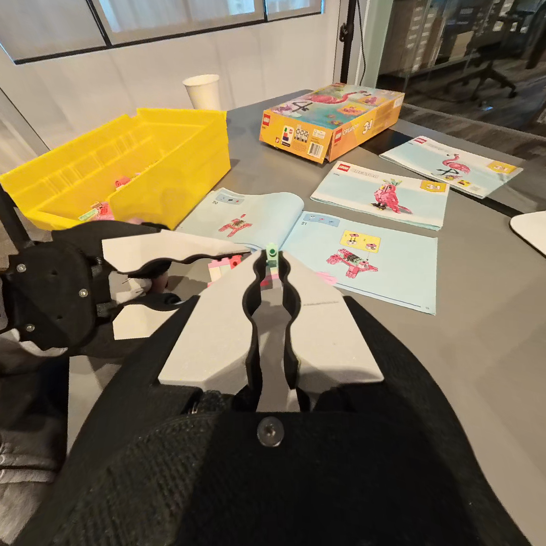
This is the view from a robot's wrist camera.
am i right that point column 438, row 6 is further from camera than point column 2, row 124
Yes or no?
yes
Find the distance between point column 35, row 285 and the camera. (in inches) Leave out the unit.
6.0
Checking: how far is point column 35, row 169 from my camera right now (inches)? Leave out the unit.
13.5
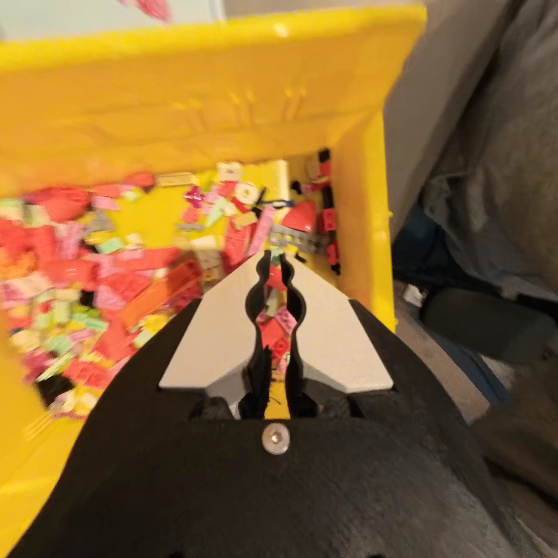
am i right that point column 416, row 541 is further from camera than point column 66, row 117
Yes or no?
no
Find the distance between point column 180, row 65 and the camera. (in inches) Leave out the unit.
3.4
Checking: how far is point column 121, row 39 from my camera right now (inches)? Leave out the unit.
3.0
